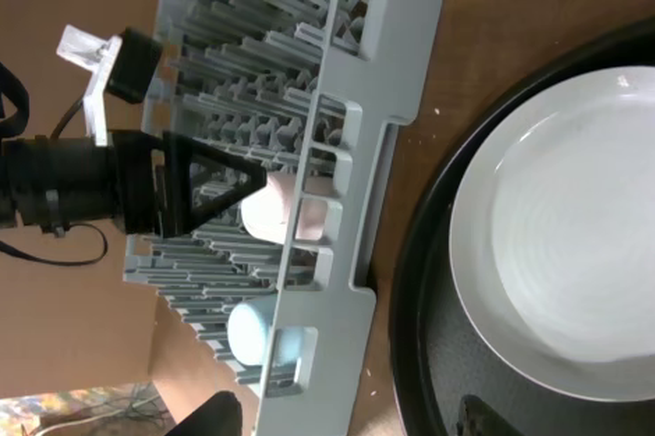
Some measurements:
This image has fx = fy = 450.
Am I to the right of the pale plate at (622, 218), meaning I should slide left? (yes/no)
no
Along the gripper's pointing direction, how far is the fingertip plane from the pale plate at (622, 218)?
The along-axis distance from the fingertips to the pale plate at (622, 218) works out to 174 mm.
